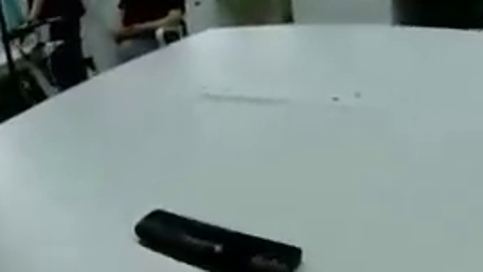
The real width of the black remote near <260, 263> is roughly 3.7 centimeters.
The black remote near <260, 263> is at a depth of 26.8 centimeters.
